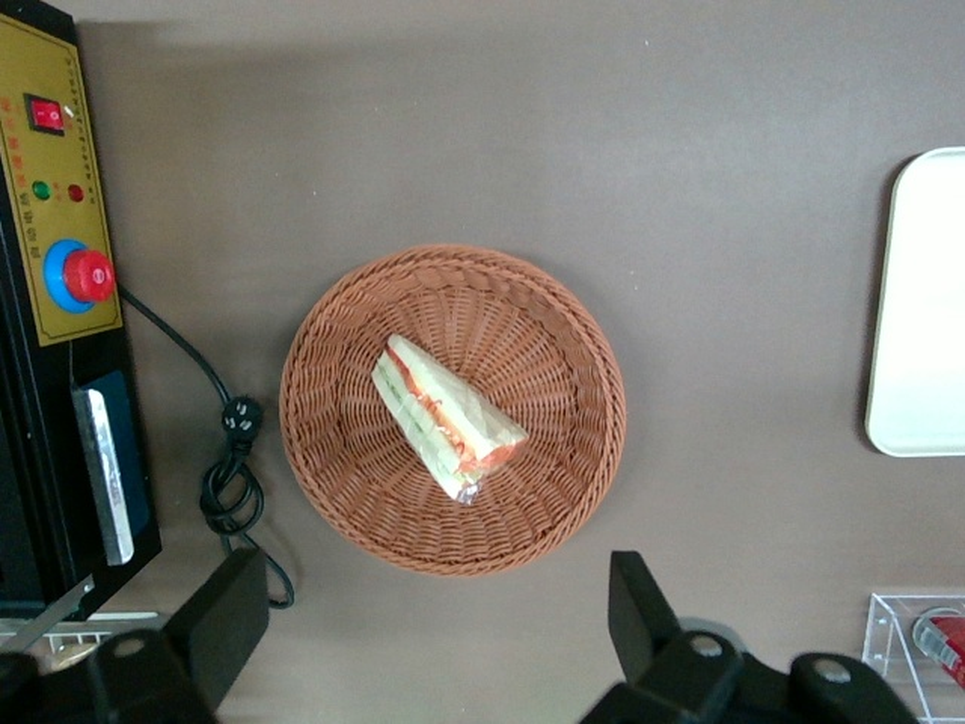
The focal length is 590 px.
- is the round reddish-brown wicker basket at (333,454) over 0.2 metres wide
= Yes.
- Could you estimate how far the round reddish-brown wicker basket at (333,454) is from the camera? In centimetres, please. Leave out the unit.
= 53.8
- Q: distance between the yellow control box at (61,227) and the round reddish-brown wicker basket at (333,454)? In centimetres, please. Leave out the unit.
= 28.3
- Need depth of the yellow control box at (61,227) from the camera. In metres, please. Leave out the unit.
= 0.455
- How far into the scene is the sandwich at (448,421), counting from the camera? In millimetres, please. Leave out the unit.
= 441
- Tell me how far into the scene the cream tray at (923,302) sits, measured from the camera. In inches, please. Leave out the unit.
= 19.8
